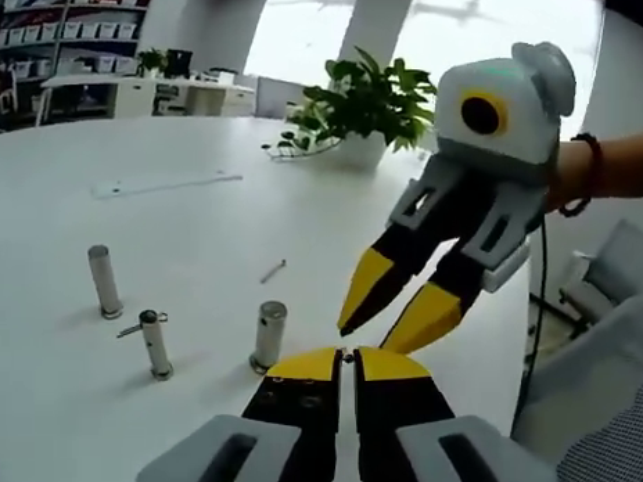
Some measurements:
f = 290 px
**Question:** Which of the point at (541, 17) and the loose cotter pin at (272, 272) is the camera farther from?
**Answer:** the point at (541, 17)

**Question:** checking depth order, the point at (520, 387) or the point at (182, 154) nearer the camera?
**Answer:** the point at (520, 387)

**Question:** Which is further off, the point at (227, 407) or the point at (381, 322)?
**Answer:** the point at (381, 322)

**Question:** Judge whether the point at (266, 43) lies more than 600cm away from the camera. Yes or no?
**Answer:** no

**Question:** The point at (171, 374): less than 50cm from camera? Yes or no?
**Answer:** yes

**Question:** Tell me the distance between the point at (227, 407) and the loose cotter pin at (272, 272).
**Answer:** approx. 17.5cm

